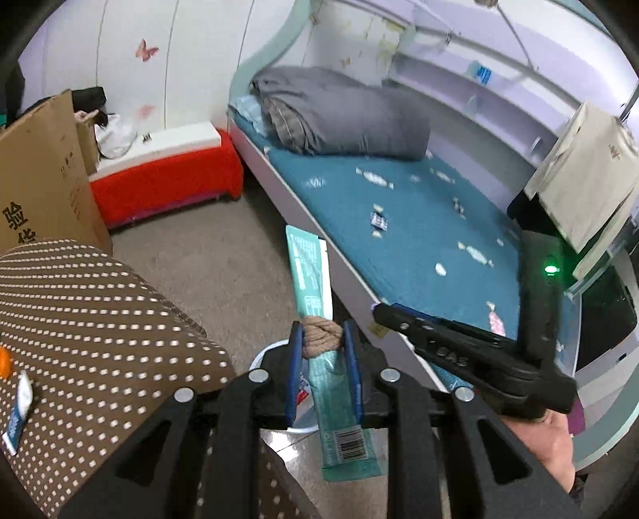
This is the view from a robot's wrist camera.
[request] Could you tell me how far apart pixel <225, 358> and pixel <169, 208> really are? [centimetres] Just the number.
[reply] 119.9
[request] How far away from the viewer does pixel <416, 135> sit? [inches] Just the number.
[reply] 42.7
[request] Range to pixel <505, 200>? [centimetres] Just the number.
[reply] 113.7
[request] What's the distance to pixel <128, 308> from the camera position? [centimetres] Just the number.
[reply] 14.3
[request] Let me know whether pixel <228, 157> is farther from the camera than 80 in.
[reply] No
